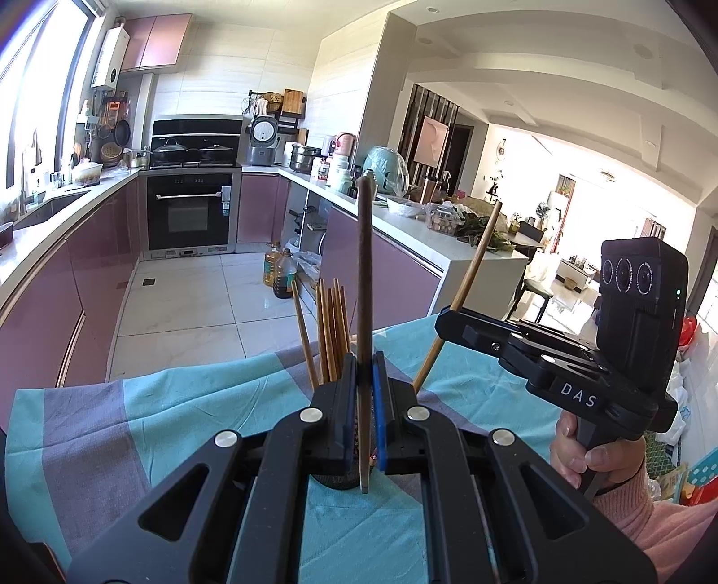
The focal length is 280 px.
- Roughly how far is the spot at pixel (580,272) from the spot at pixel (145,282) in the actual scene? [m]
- 5.368 m.
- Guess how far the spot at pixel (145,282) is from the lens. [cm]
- 153.4 cm.
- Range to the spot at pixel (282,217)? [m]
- 2.184 m.
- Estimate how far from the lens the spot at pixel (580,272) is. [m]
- 3.392 m.
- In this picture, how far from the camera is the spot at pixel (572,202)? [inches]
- 149.6 in.
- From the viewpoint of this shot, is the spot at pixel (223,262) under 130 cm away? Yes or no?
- No.
